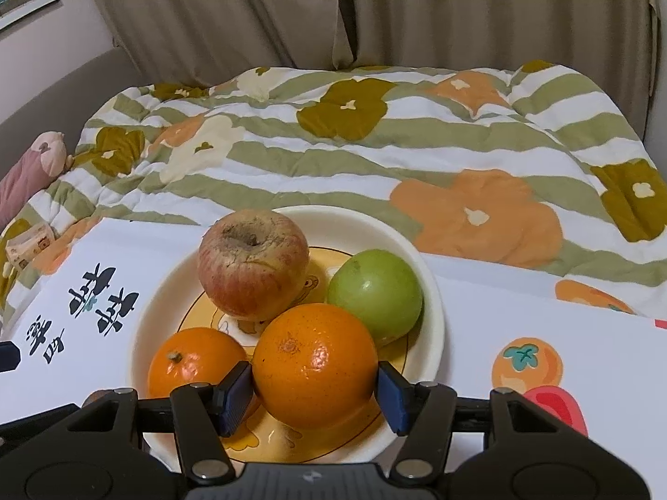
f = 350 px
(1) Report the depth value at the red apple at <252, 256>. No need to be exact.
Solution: 19 centimetres, roughly.
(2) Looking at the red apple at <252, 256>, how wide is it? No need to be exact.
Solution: I'd put it at 7 centimetres.
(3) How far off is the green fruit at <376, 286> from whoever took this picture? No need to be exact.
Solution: Its depth is about 18 centimetres.
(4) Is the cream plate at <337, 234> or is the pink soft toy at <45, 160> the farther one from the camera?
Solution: The pink soft toy is more distant.
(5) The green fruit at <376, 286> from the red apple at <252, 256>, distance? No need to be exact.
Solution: Around 7 centimetres.
